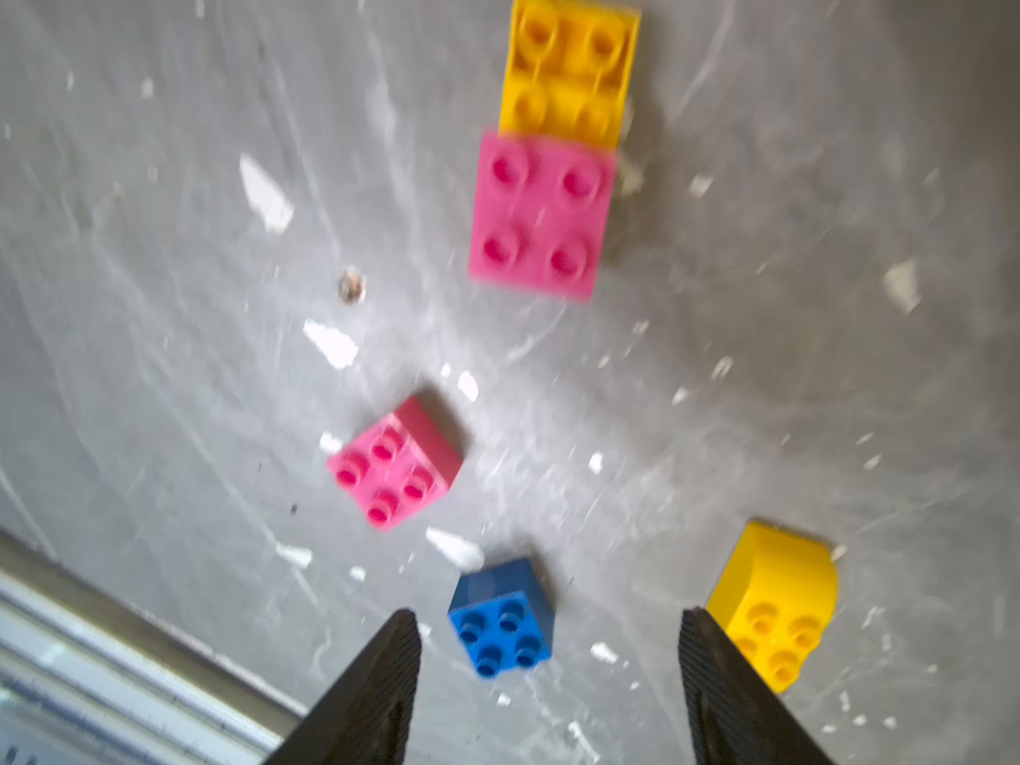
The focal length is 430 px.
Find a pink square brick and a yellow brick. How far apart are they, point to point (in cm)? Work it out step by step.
Pink square brick: at (543, 180), depth ≈ 10.1 cm
Yellow brick: at (773, 597), depth ≈ 15.4 cm
Offset across the image ≈ 14.1 cm
Depth offset = 15.4 - 10.1 = 5.3 cm
Straight-line distance = √(offset across the image² + depth offset²) = √(14.1² + 5.3²) = 15.1 cm
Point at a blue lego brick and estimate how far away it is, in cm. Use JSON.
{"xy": [500, 613], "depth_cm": 16.4}
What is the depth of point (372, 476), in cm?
15.1
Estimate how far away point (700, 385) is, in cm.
15.4
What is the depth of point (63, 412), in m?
0.175
